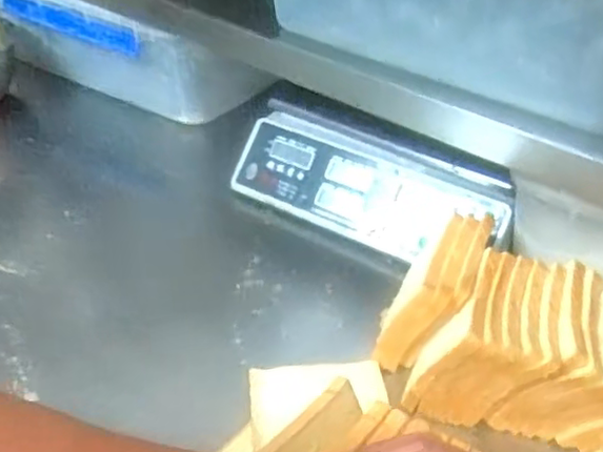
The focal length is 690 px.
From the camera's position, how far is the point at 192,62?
924mm

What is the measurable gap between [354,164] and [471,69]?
218mm

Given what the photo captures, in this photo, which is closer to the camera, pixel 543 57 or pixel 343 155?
pixel 543 57

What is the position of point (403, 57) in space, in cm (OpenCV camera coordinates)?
(9.8, -16.1, 65.4)

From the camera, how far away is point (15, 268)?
769 millimetres

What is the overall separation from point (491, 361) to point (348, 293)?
216mm

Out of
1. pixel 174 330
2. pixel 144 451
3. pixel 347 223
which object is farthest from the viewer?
pixel 347 223

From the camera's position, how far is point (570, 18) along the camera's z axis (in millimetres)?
514

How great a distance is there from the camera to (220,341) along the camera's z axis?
2.224ft

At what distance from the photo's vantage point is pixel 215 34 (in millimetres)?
804

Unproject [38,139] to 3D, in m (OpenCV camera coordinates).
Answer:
(-0.355, -0.118, 0.991)

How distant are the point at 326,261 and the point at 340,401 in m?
0.288

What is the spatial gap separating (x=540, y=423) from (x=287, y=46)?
456 mm

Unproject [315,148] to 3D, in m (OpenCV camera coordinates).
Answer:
(0.018, -0.089, 0.805)

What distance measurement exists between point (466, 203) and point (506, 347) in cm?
22.2

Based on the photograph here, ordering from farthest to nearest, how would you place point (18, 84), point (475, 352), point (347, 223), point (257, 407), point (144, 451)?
point (18, 84), point (347, 223), point (257, 407), point (475, 352), point (144, 451)

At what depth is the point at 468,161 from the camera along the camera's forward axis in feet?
2.388

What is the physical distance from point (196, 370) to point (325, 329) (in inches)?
5.05

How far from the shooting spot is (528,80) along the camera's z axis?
1.863 ft

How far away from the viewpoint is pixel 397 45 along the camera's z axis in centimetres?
65.4

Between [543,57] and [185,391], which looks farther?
[185,391]

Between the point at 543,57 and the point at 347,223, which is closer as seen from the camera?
the point at 543,57

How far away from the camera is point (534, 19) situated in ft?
1.753
